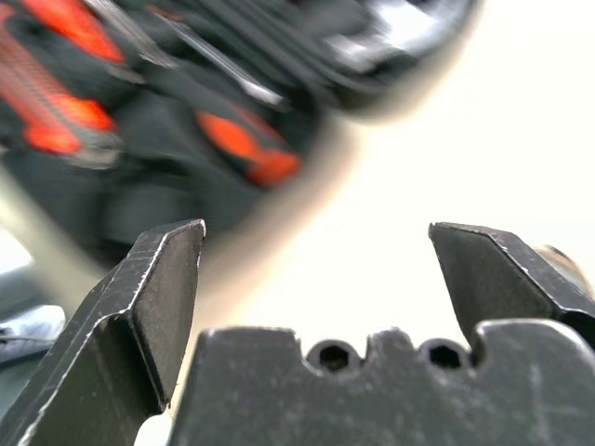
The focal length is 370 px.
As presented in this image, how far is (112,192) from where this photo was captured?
0.174 m

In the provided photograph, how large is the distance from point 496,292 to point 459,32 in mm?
207

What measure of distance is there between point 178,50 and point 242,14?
42mm

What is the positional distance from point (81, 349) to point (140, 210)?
13.0 centimetres

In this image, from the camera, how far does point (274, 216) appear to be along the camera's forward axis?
18.4 centimetres

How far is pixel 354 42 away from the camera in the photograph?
212mm

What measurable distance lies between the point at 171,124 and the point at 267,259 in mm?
82

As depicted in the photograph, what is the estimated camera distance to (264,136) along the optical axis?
7.21 inches

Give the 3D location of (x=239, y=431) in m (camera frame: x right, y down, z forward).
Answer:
(-0.006, 0.022, 0.039)

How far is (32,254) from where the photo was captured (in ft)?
0.563

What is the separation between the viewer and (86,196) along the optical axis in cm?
17.0

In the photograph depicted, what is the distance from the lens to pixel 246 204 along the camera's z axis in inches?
6.60

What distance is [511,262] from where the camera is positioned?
0.067 metres

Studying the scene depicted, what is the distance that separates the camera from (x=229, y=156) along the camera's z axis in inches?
7.08

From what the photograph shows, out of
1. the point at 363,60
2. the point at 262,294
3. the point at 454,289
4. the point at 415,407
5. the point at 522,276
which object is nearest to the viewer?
the point at 415,407

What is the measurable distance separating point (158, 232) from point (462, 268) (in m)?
0.070

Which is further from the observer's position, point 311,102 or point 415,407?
point 311,102

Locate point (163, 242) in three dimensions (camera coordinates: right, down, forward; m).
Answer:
(-0.026, 0.005, 0.073)

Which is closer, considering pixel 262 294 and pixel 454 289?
pixel 454 289

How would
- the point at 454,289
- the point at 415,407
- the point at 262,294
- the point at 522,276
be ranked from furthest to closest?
the point at 262,294 > the point at 454,289 > the point at 522,276 > the point at 415,407

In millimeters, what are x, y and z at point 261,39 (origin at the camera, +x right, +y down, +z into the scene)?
(-17, -100, 203)

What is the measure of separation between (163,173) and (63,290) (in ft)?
0.229

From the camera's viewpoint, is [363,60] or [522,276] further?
[363,60]
